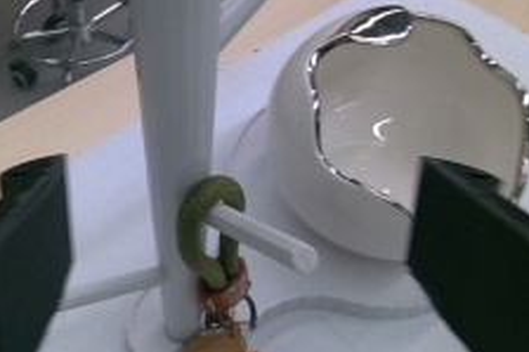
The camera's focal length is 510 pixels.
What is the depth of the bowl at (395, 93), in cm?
27.6
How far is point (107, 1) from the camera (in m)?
1.425
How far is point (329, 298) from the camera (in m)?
0.275
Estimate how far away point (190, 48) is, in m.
0.113
